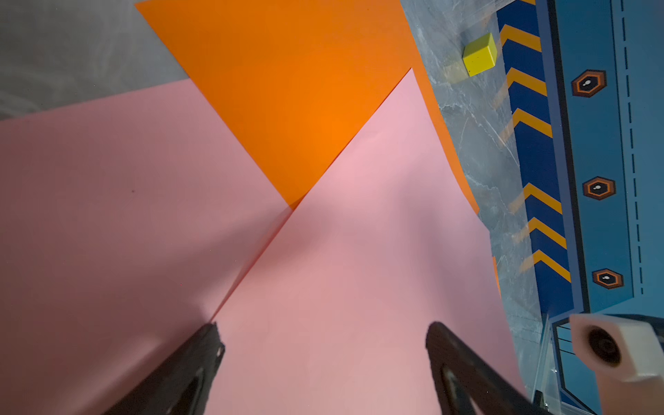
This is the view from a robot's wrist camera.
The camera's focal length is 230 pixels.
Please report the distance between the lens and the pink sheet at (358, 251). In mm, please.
roughly 159 millimetres
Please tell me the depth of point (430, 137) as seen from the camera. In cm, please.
roughly 23.7 centimetres
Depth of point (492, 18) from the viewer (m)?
roughly 0.424 metres
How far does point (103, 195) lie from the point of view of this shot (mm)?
roughly 81 millimetres
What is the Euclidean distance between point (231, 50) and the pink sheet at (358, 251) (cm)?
roughly 13.0 centimetres
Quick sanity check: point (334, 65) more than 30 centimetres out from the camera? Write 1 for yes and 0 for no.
0
